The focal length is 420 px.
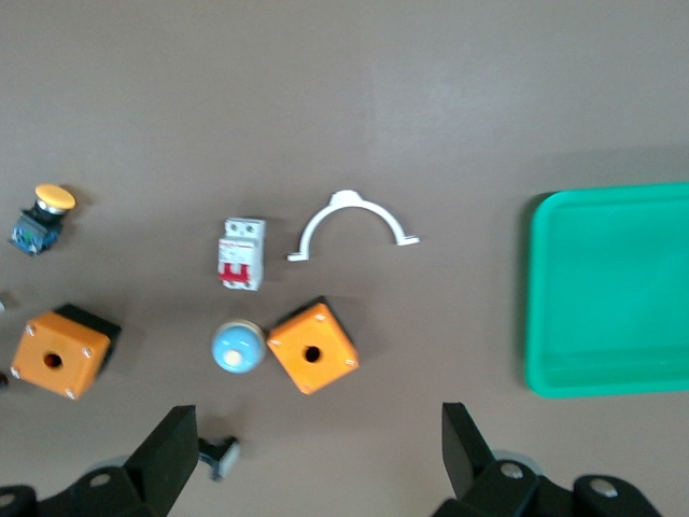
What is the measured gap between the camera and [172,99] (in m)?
0.465

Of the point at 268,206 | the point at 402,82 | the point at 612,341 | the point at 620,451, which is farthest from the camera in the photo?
the point at 620,451

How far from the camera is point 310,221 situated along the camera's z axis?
499mm

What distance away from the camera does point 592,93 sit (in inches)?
18.34

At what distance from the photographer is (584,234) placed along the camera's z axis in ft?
1.654

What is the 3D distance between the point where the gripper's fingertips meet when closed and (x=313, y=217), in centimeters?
35.3

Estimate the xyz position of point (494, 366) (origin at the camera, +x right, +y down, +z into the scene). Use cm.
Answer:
(19.4, 14.1, 54.8)

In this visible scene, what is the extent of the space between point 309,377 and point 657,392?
472 mm

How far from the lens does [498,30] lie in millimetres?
449

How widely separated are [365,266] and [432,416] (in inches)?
9.10

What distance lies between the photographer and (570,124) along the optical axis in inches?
18.65

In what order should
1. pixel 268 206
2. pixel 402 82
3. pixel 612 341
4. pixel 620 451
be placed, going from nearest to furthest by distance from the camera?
pixel 402 82 < pixel 268 206 < pixel 612 341 < pixel 620 451

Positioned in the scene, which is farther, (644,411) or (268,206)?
(644,411)

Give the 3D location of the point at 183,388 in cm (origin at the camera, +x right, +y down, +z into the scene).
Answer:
(-21.8, 17.1, 55.3)

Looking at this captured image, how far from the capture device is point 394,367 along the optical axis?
54.8 centimetres

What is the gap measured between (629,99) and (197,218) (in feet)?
1.695

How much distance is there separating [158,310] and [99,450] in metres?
0.235

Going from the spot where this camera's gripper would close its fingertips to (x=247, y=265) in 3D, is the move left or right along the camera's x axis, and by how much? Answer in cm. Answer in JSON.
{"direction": "left", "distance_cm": 9.6}

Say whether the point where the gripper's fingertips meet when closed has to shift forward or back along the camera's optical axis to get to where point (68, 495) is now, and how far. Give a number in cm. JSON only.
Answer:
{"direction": "back", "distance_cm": 6.4}

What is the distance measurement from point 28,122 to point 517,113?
0.556 meters

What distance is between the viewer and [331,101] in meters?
0.466

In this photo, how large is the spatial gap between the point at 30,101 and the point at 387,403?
561 millimetres

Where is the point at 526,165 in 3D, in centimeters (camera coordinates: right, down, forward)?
(21.0, -11.1, 48.5)

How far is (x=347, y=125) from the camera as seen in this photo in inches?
18.62

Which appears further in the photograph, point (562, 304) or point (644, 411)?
point (644, 411)

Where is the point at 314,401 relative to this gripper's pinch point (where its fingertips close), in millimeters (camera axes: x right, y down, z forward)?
(-33, 130, 395)

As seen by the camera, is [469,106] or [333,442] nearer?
[469,106]
